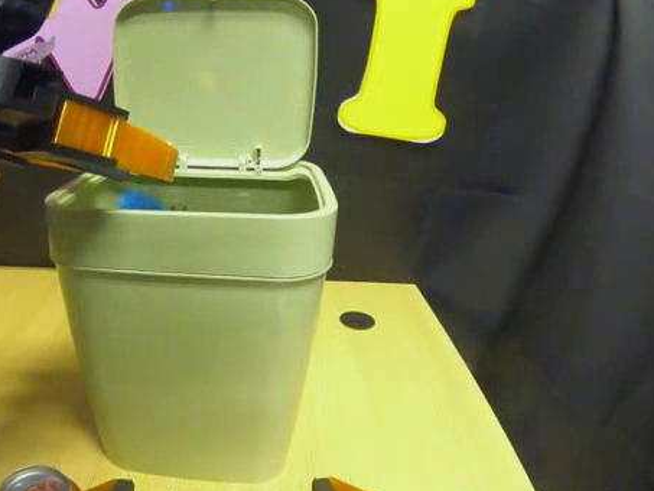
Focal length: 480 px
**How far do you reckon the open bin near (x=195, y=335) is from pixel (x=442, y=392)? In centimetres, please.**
36.9cm.

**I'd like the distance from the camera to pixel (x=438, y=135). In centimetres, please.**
64.3cm.

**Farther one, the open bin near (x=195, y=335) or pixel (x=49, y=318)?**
Pixel (x=49, y=318).

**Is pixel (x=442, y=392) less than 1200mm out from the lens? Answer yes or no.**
Yes.

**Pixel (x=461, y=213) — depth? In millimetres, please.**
727mm.

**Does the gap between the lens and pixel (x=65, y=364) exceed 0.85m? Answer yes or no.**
No.

